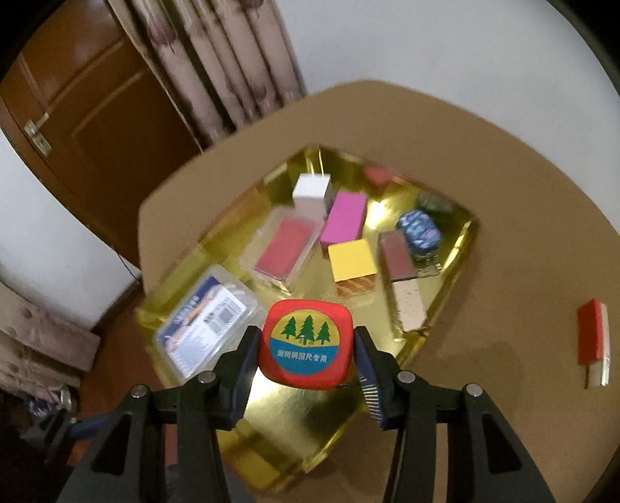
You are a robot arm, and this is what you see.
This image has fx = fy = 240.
Depth to point 308,339, please. [meters]

0.11 m

Any idea how far point 423,213 is from point 308,339? [meters]

0.14 m

Is point 399,294 at a shallower depth than point 161,424? Write 1 for yes and 0 for no.

0

Please report the distance between the lens and point 423,213. [meters]

0.18 m

For this image, is point 420,349 less than 0.09 m away from the camera? Write 1 for yes and 0 for no.

0

From the camera's viewpoint, is point 474,101 closer in than point 476,373? Write 1 for yes and 0 for no.

0

Distance from point 420,349 to point 161,424? [meters]

0.17 m

